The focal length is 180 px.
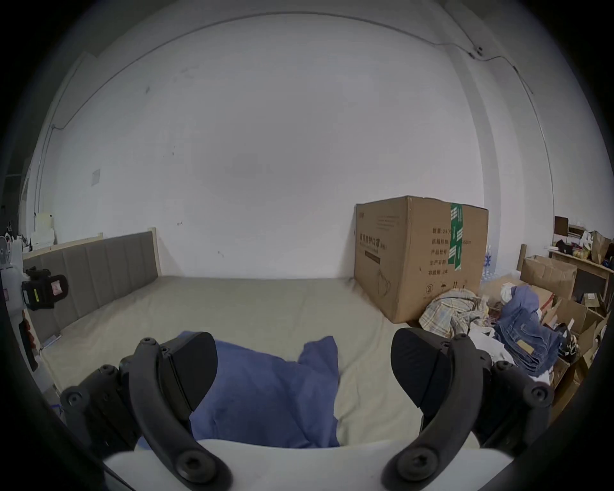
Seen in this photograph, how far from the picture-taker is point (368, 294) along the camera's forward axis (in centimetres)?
93.1

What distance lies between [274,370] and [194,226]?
1111 mm

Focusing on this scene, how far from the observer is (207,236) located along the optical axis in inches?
44.93

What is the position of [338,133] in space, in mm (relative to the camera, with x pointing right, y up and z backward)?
(210, 745, -1049)

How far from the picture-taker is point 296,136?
3.447 ft

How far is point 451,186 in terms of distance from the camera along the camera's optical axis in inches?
44.41

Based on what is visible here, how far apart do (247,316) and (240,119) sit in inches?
48.55

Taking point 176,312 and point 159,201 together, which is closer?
point 176,312

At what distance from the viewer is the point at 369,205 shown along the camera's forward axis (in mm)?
935

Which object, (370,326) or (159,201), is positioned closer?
(370,326)

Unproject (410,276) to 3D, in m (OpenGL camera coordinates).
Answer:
(0.384, -0.114, -0.604)

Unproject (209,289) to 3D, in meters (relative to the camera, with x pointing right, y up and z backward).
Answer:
(-0.575, -0.254, -0.958)

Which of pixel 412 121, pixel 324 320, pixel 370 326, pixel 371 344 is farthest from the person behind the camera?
pixel 412 121

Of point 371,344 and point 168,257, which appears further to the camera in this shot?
point 168,257

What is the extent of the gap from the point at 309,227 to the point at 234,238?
0.501 m

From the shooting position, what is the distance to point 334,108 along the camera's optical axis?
3.318ft

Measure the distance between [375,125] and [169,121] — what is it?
5.321ft

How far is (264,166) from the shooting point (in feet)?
3.548

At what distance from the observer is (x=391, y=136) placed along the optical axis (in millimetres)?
1047

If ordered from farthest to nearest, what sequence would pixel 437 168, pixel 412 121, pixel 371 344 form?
pixel 437 168 → pixel 412 121 → pixel 371 344

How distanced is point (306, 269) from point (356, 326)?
61.9cm

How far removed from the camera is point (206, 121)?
0.997m

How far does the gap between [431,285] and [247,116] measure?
144.6cm
